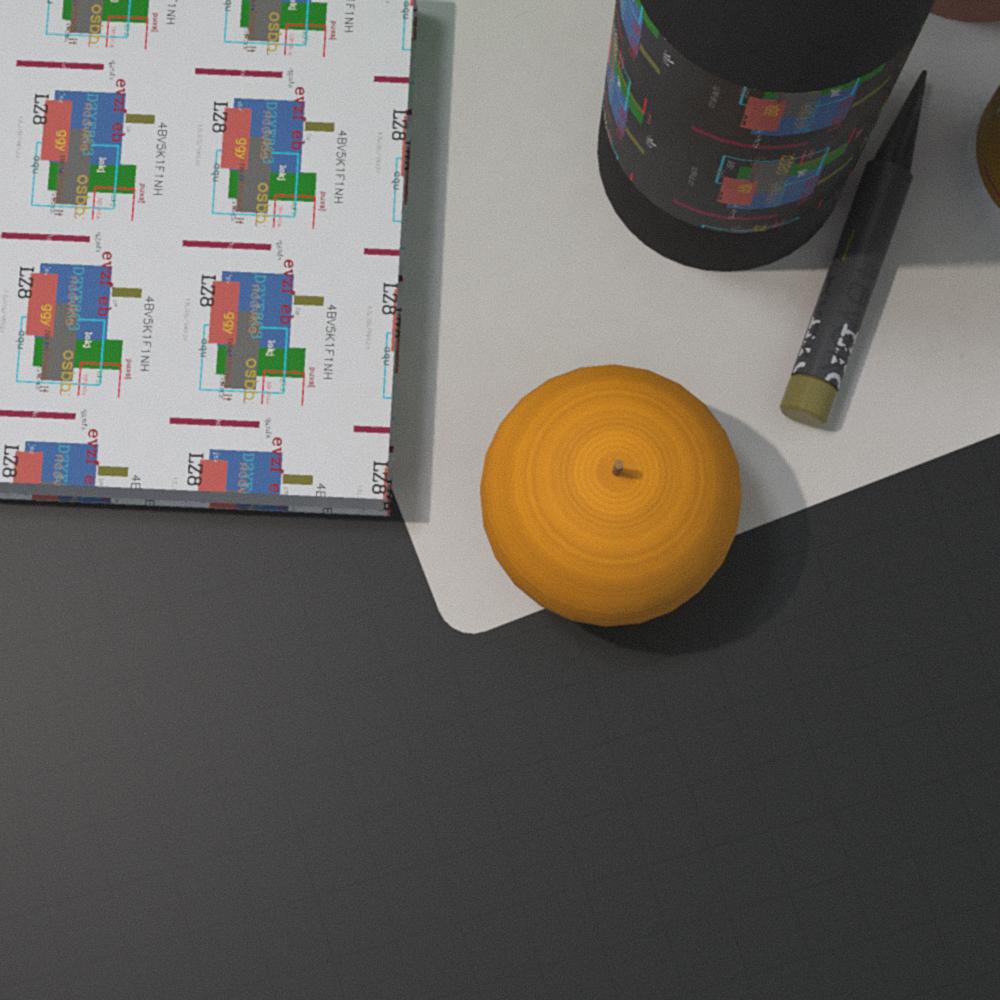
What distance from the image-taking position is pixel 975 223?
68.1cm

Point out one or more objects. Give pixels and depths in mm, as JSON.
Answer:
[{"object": "marker", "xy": [854, 270], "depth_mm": 663}]

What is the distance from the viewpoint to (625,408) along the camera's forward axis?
60.6 cm

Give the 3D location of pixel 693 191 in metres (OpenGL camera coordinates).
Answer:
(0.052, 0.083, -0.613)

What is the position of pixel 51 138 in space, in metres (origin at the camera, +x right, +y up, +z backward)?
(-0.130, 0.105, -0.656)

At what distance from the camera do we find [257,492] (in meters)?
0.638

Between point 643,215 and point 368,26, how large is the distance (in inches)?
3.85

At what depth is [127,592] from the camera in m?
0.661

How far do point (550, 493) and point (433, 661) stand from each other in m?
0.081

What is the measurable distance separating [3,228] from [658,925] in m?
0.274

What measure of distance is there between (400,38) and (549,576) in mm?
170

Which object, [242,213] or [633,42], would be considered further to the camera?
[242,213]

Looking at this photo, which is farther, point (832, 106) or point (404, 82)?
point (404, 82)

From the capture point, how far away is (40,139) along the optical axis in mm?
656

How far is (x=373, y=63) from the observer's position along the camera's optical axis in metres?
0.661

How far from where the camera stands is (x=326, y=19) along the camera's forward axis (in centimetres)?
66.3

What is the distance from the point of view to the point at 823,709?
0.655m
